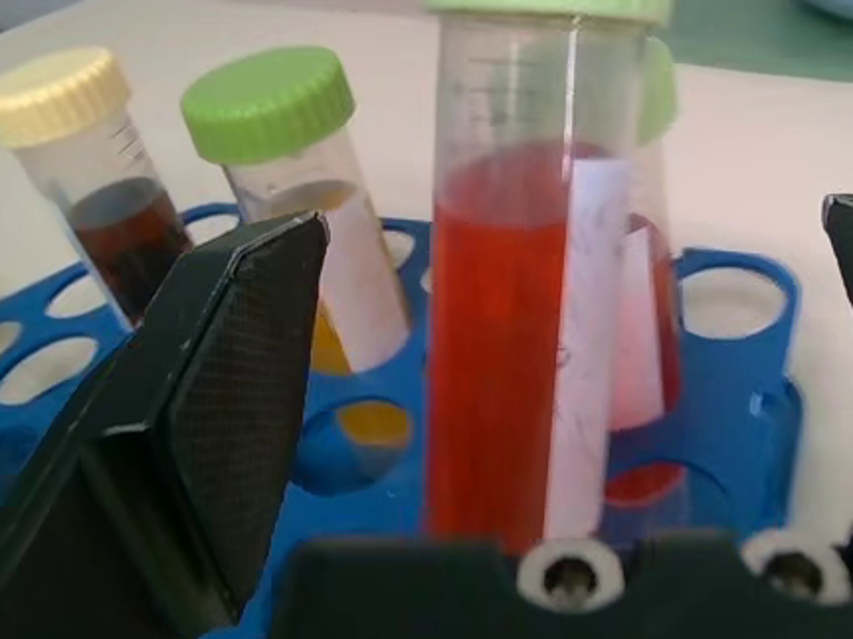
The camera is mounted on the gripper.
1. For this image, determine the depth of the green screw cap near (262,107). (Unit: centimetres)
15 cm
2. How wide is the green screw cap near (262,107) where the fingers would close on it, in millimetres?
32 mm
